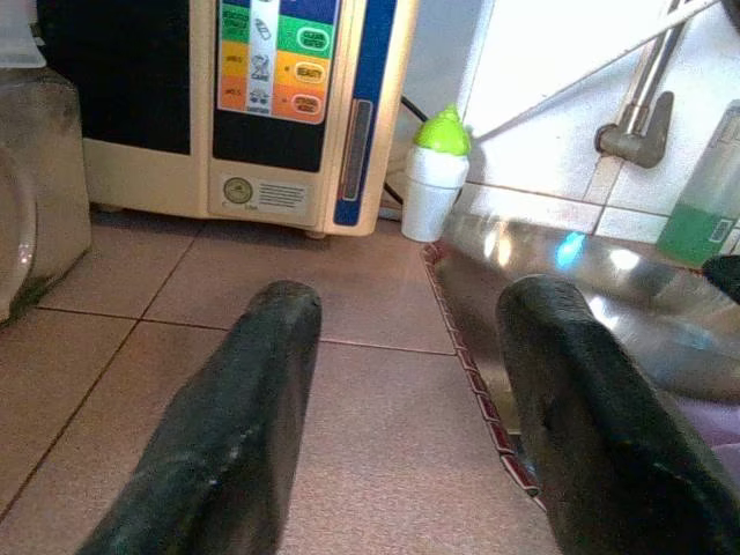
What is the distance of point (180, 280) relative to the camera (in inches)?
11.26

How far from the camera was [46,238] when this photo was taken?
22.9 centimetres

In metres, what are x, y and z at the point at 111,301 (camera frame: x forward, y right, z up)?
(0.255, -0.145, -0.013)

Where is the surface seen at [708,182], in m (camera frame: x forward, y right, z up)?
(0.488, 0.358, 0.101)

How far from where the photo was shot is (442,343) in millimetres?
286

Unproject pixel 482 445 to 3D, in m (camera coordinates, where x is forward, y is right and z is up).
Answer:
(0.215, 0.051, -0.079)

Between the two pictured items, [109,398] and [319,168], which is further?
[319,168]

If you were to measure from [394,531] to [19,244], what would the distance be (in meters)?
0.206

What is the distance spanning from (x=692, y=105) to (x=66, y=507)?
2.033 ft

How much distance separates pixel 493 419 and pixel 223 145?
0.235 meters

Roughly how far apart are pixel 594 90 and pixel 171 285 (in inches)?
17.57

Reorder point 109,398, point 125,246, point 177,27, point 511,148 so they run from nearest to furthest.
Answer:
point 109,398, point 177,27, point 125,246, point 511,148

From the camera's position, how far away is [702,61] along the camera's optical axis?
0.474m

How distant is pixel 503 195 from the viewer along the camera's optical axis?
0.511 m

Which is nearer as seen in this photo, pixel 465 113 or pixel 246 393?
pixel 246 393

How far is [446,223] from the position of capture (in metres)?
0.458

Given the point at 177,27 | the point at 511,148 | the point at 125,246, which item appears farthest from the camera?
the point at 511,148

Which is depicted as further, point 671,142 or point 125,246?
point 671,142

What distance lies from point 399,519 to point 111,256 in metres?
0.237

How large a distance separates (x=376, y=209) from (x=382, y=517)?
22.5 cm

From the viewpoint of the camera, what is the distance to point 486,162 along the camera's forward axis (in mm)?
492

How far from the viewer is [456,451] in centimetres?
20.9

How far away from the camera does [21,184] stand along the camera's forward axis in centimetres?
20.5
